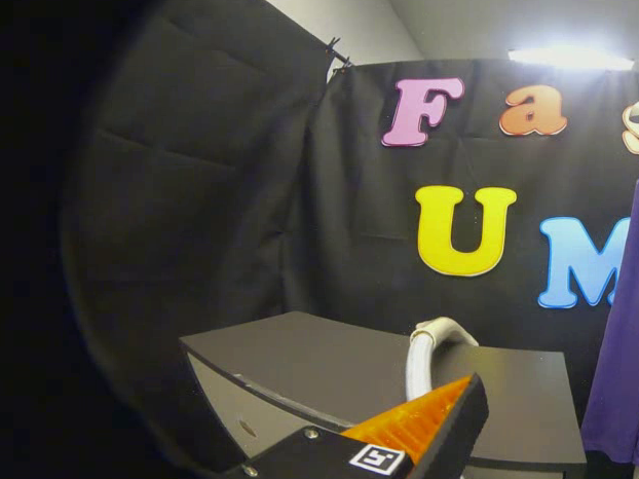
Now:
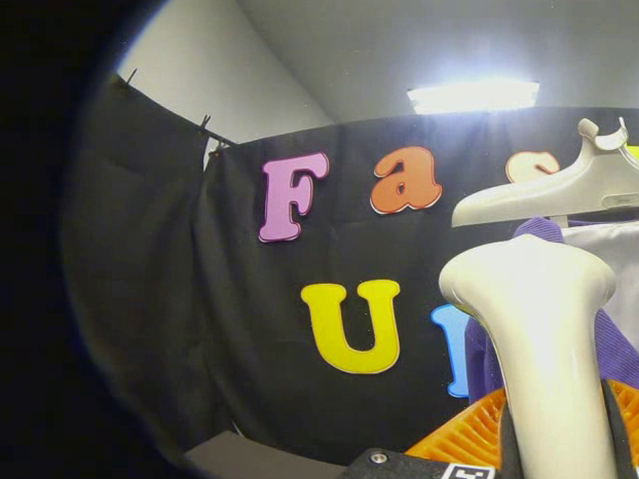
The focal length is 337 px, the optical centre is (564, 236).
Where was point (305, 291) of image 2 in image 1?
[421, 191]
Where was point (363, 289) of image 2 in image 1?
[481, 194]
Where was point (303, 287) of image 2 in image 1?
[420, 187]
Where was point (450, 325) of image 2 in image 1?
[556, 235]
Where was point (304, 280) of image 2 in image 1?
[422, 181]
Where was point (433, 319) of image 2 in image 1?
[541, 229]
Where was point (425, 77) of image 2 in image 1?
[531, 38]
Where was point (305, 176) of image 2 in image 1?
[440, 95]
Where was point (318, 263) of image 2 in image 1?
[439, 169]
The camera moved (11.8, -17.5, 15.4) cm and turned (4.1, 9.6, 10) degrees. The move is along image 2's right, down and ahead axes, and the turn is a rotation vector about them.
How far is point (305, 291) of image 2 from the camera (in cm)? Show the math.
Match in image 1: (421, 191)
Lens distortion: too large to triangulate
Estimated depth ≈ 74.1 cm
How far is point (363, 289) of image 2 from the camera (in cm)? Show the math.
Match in image 1: (481, 194)
Lens distortion: too large to triangulate
Estimated depth ≈ 80.4 cm
